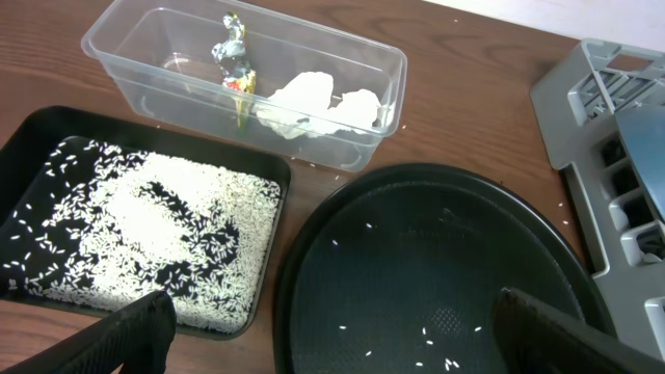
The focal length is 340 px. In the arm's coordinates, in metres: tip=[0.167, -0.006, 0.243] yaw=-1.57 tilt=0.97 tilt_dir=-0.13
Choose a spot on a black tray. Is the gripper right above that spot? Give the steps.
Black tray: pixel (411, 271)
Going straight down, the gripper lands at: (282, 349)
Gap right in the image ≈ 0.134 m
Gap up in the image ≈ 0.081 m
Image right, in the arm's axes = (cos(yaw), sin(yaw)) = (cos(-1.57), sin(-1.57)) = (0.001, -1.000)
Image up, in the arm's axes = (-sin(yaw), cos(yaw)) = (1.000, 0.001)
Move = gap right × image right + gap up × image up = 0.134 × (0.001, -1.000) + 0.081 × (1.000, 0.001) = (0.081, -0.134) m
New position = tip + move = (0.167, -0.006) + (0.081, -0.134) = (0.248, -0.140) m
Distance to move = √(0.081² + (-0.134)²) = 0.157 m
Lined up (within 0.02 m)? 0.157 ≥ 0.02, so no
